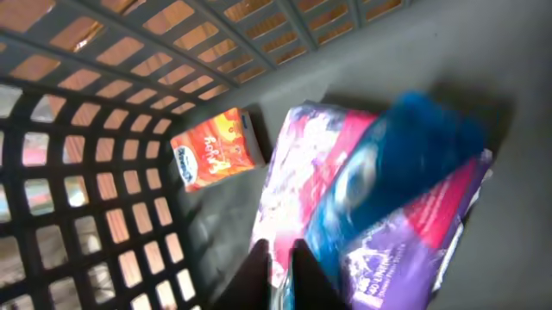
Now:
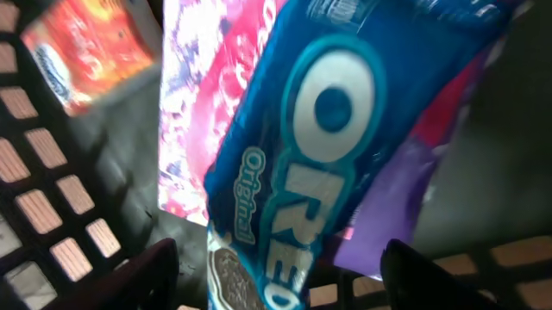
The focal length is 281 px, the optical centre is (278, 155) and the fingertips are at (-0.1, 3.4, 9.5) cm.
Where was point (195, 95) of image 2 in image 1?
[287, 199]
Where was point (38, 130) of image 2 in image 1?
[161, 198]
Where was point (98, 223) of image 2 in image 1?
[184, 272]
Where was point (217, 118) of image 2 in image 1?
[303, 217]
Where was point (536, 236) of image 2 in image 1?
out of view
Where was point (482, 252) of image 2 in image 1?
out of view
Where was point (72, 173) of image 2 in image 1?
[174, 231]
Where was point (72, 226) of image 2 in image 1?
[169, 271]
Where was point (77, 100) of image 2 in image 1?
[195, 183]
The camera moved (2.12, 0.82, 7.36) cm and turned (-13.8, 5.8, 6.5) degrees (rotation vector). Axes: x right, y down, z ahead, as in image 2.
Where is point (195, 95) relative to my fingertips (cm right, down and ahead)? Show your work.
Match in image 1: (287, 199)
Lens distortion: small
With the camera's turn undone = (287, 199) rotated by (13.8, -5.8, -6.5) degrees = (260, 131)
Shift in x = 260 - 195 = 65 px
Pixels from centre = 260 - 278 = -18 px
Depth = (focal length × move right - pixels from centre × move ahead) / shift = (281 × 2.12 - (-18) × 7.36) / 65 = (595.72 - (-132.48)) / 65 = 728.2 / 65 = 11.2 cm
Right of the camera = (x - centre x) × depth / focal length = (195 - 278) × 11.2 / 281 = -3.3 cm
Down from the camera = (y - centre y) × depth / focal length = (95 - 155) × 11.2 / 281 = -2.4 cm
From the fingertips = (right, down, depth) - fingertips = (-3.3, -2.4, 11.2) - (-0.1, 3.4, 9.5) = (-3.2, -5.8, 1.7) cm
Would closing now pinch that exact spot? no
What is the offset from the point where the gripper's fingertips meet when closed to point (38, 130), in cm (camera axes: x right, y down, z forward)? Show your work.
Match in image 1: (161, 198)
Lens distortion: small
With the camera's turn undone = (161, 198) rotated by (13.8, -5.8, -6.5) degrees = (130, 146)
Shift in x = 130 - 38 = 92 px
Pixels from centre = 130 - 278 = -148 px
Depth = (focal length × move right - pixels from centre × move ahead) / shift = (281 × 2.12 - (-148) × 7.36) / 92 = (595.72 - (-1089.28)) / 92 = 1685 / 92 = 18.3 cm
Right of the camera ≈ -15.8 cm
Down from the camera ≈ -1.7 cm
From the fingertips = (right, down, depth) - fingertips = (-15.8, -1.7, 18.3) - (-0.1, 3.4, 9.5) = (-15.7, -5.1, 8.8) cm
Would closing now pinch that exact spot? no
